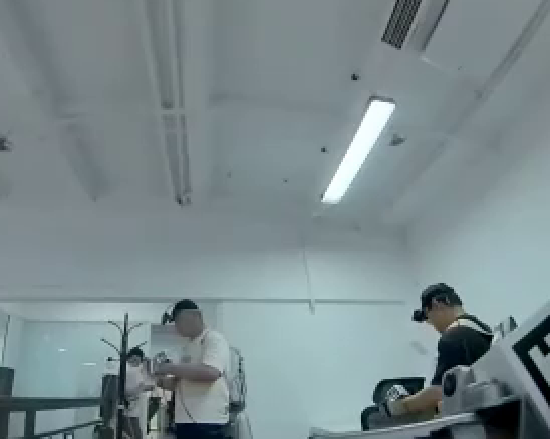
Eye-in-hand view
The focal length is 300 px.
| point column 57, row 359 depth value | 360.2 cm |
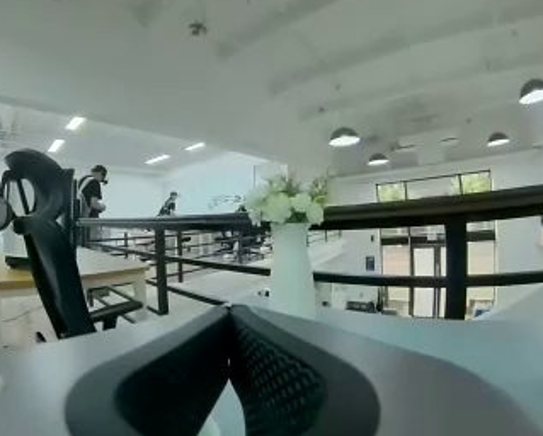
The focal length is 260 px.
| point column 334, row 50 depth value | 352.8 cm |
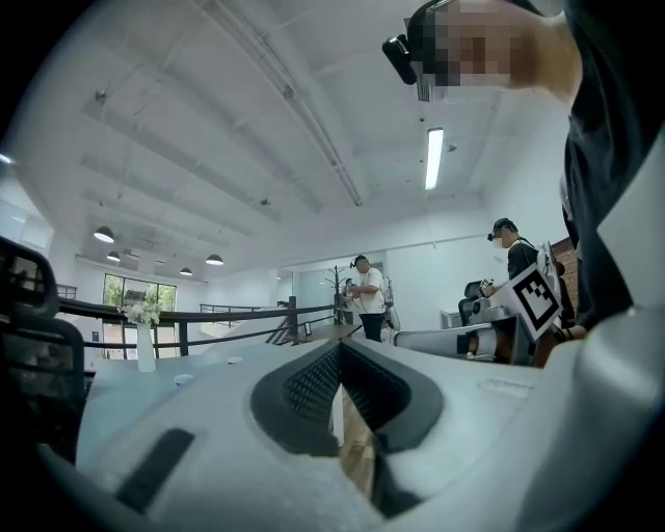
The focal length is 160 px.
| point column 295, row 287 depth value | 573.9 cm |
